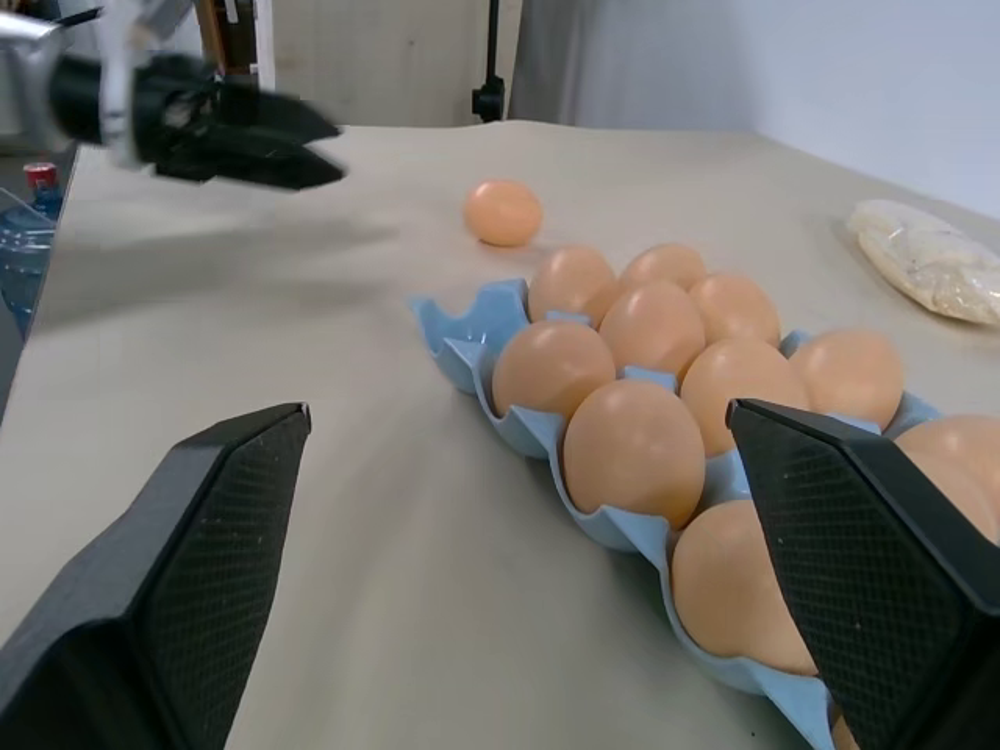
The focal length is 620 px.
1. To pick up the smooth tan-orange egg at (502, 211), how wide is it across? Measure in m. A rough figure will do. Number only.
0.05
2. What distance separates the smooth tan-orange egg at (502, 211) from the camera? Measure in m. A rough figure will do. Number only.
0.38
